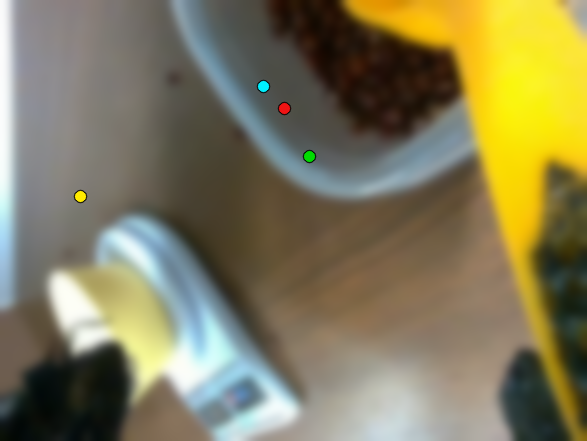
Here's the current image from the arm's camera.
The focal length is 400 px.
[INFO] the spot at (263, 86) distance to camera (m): 0.134
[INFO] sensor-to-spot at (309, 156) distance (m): 0.125
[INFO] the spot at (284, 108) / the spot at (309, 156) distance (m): 0.020
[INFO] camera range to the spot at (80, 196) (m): 0.476
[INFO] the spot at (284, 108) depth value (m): 0.133
